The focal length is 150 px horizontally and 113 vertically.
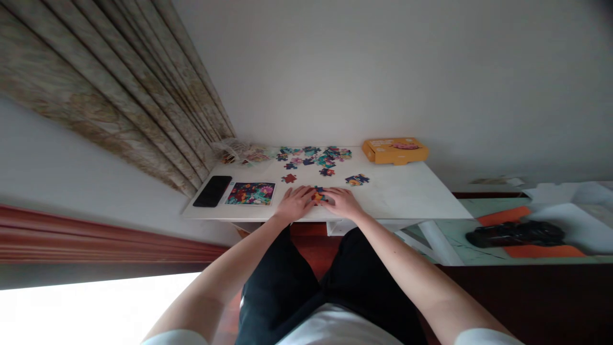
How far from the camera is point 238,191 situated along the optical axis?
1.784 ft

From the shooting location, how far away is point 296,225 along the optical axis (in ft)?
3.70

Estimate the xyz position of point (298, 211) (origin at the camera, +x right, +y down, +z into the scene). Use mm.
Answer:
(-16, 150, 439)

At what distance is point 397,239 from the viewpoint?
1.118 ft

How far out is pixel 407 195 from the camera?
506 millimetres

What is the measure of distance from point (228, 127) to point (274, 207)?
478 mm

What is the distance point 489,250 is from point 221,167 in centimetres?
119.9

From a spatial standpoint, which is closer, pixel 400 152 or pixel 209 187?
pixel 209 187

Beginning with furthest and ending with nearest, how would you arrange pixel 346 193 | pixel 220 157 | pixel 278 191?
pixel 220 157
pixel 278 191
pixel 346 193

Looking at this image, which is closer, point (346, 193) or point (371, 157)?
point (346, 193)

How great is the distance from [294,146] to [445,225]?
0.87 m

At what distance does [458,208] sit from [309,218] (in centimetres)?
47.0

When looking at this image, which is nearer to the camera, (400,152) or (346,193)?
(346,193)

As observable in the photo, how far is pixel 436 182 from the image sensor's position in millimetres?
554

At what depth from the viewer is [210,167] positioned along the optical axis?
609 millimetres

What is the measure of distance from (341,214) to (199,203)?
0.47 meters

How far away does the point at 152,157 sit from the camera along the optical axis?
13.99 inches

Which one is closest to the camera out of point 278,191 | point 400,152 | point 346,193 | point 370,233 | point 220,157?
point 370,233

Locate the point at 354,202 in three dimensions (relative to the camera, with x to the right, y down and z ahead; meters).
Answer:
(0.150, 0.117, 0.444)

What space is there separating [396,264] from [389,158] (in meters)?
0.47

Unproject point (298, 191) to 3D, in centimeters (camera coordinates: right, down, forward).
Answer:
(-1.8, 8.2, 49.3)

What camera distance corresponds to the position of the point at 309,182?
0.56 metres

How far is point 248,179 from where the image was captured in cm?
58.3
